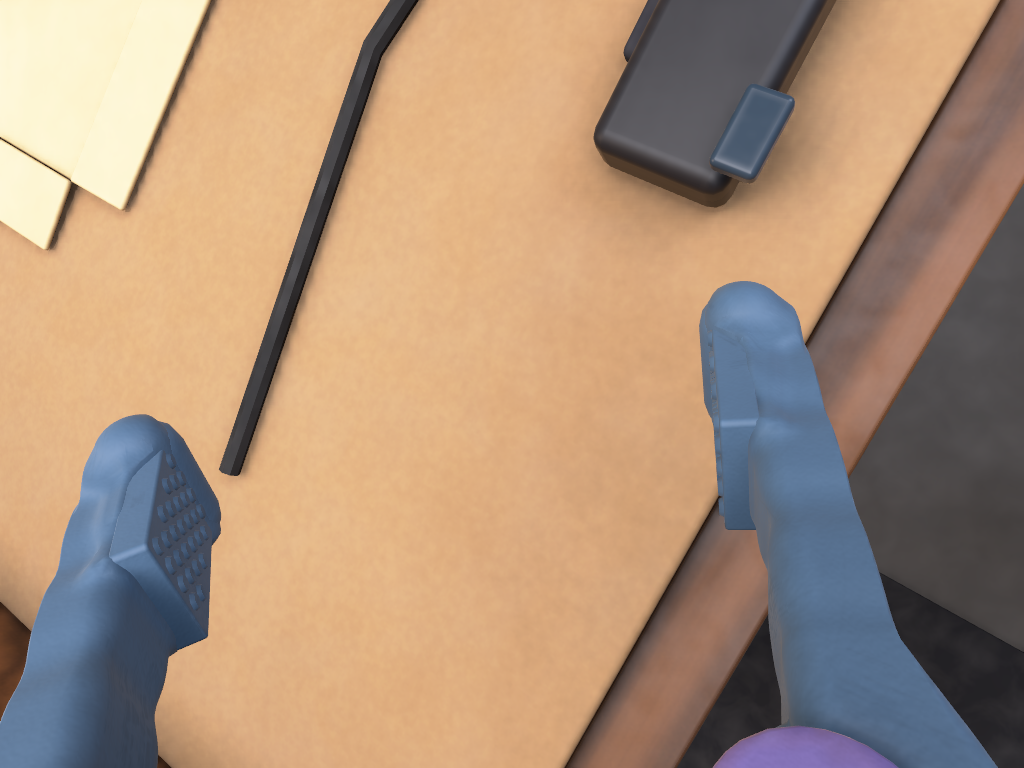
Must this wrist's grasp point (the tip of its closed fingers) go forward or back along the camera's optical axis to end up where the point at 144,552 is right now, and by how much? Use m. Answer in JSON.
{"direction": "back", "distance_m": 0.036}

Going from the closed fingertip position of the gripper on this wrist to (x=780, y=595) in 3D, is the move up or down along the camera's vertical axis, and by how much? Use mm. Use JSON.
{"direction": "down", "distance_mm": 18}

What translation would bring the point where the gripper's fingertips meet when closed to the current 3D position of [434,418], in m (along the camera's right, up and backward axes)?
(-0.028, -0.013, -0.215)

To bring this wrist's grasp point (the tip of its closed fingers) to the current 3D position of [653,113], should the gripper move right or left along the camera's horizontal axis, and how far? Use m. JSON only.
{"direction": "right", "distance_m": 0.073}

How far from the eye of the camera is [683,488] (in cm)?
30.6

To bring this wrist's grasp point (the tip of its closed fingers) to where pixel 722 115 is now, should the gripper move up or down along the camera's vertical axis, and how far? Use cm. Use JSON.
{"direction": "up", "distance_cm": 11.5}

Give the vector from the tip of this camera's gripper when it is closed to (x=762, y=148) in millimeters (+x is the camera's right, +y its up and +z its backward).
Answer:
(110, 96, -124)

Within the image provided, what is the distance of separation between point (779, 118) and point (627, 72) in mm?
70

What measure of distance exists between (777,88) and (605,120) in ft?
0.230

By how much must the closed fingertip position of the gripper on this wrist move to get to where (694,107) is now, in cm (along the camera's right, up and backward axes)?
(8.9, 12.0, -14.3)

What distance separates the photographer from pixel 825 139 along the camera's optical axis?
29.2cm

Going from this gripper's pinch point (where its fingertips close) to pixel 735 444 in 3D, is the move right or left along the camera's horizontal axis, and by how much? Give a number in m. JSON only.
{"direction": "right", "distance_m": 0.045}

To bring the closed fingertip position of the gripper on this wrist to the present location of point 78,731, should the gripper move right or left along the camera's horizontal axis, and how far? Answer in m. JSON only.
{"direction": "left", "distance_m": 0.036}

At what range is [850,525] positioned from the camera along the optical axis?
7.7cm

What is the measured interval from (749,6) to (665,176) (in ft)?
0.239

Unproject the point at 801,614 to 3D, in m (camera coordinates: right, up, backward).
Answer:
(0.030, -0.024, -0.069)

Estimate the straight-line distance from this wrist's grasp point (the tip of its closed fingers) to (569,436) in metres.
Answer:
0.196

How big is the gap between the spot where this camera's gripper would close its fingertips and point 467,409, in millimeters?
209

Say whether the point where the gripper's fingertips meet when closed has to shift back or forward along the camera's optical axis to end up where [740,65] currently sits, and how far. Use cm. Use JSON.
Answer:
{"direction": "forward", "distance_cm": 13.7}

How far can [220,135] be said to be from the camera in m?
0.406
